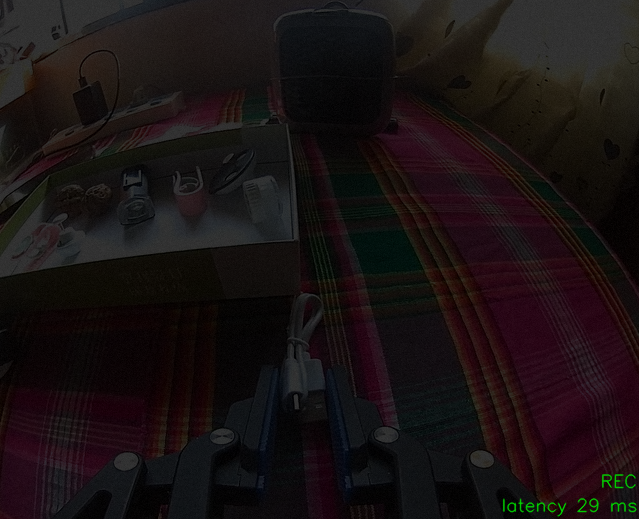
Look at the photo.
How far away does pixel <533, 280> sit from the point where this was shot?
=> Approximately 16.8 centimeters.
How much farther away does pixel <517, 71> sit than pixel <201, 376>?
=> Approximately 28.7 centimeters.
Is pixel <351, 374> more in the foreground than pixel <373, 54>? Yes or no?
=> Yes.
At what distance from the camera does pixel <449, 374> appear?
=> Approximately 12.6 centimeters.
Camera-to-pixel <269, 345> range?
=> Approximately 13.7 centimeters.
